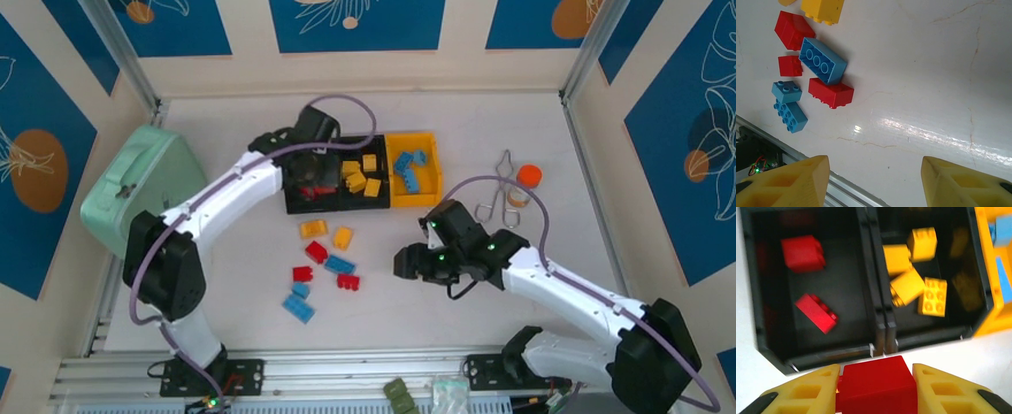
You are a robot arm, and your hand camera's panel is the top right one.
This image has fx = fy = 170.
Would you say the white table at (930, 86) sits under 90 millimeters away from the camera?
No.

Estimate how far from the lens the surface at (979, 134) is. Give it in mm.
144 millimeters.

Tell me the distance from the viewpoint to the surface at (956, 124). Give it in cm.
15.3 centimeters.

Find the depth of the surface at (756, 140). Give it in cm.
39.8 centimeters.

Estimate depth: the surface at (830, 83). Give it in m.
0.205 meters.

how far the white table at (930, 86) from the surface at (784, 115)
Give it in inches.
9.6 inches.

